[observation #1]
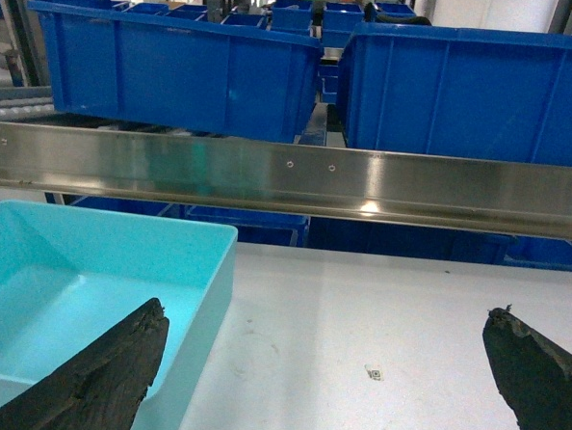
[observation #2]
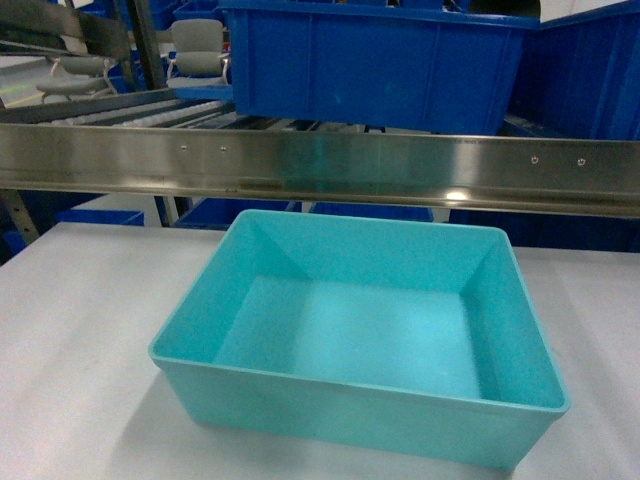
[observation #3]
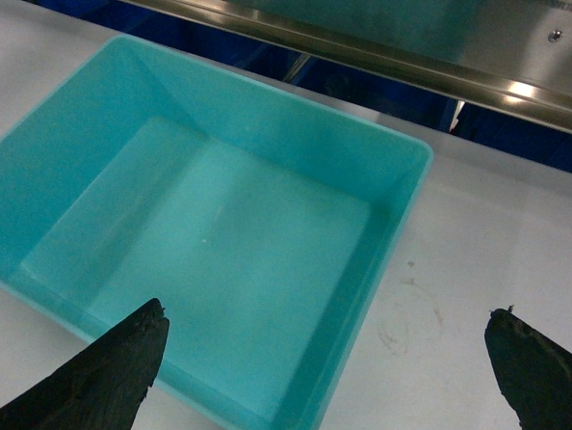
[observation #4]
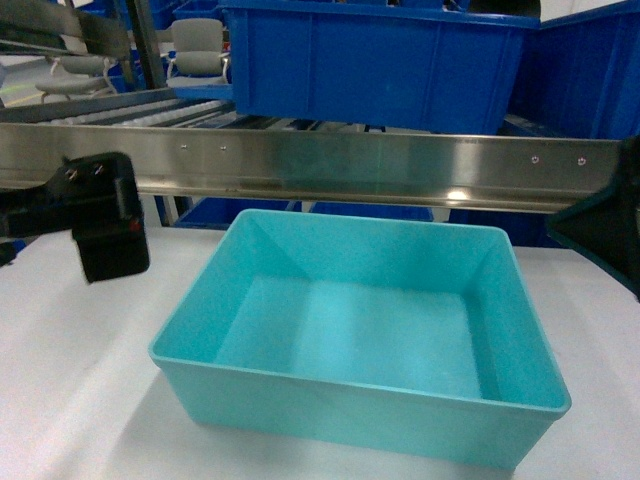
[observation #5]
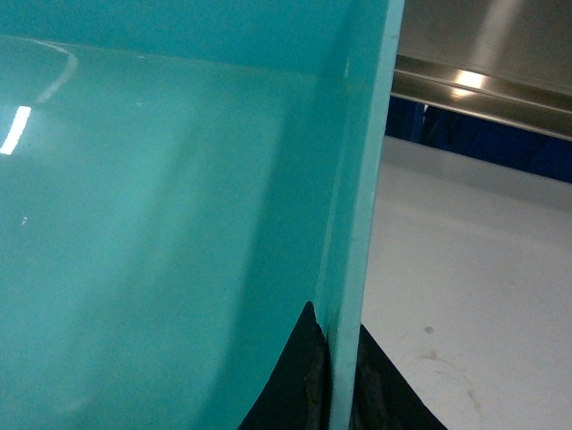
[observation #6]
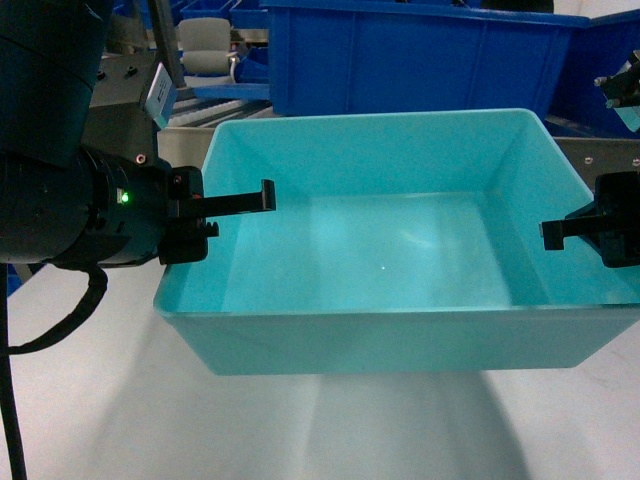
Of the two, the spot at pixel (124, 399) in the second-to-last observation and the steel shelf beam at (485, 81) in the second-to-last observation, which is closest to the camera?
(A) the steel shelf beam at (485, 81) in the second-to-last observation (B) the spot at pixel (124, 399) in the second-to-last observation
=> B
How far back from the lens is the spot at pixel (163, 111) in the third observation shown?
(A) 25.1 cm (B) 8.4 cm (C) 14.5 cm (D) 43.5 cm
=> D
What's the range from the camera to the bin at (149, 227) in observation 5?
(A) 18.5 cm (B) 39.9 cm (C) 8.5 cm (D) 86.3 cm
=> A
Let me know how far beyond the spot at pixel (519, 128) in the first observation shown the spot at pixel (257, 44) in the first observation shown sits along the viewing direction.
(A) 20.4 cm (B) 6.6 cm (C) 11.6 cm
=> C
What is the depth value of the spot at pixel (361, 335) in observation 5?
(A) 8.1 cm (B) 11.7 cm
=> A
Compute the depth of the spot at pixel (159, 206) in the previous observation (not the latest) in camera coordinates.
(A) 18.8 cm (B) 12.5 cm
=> A
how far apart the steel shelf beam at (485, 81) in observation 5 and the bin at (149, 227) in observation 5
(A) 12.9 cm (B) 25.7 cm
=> B
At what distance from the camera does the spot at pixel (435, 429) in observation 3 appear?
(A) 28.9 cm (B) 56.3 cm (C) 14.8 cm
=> A
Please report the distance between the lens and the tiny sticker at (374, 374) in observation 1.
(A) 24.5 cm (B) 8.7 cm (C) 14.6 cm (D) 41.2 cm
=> D
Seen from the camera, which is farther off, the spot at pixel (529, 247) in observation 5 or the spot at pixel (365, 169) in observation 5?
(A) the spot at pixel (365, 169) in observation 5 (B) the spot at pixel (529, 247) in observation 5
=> B
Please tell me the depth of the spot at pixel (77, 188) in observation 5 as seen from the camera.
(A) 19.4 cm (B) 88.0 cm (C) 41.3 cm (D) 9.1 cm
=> A
